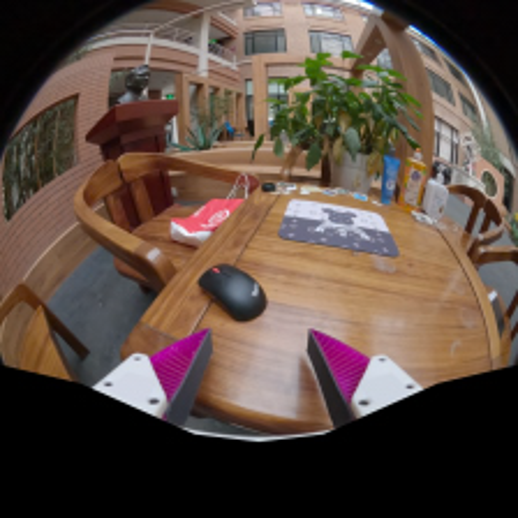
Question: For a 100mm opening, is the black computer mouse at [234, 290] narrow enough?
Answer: Yep

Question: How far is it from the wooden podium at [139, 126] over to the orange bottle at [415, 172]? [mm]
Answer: 1615

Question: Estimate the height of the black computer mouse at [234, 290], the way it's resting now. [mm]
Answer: 27

